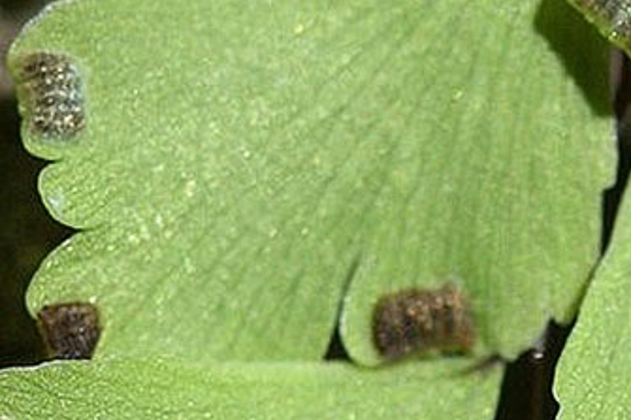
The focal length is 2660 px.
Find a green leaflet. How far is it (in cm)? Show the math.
Position in the image: (326, 138)
Edges: (44, 189), (603, 93)
Span in pixels = √((603 − 44)² + (189 − 93)²) = 567 px
Physical span ≈ 1.1 cm
Depth = focal length × physical span ÷ span in pixels = 2660 × 1.1 ÷ 567 = 5.2 cm
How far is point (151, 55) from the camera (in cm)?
5.2
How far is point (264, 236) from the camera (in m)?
0.053
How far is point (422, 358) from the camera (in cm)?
5.4
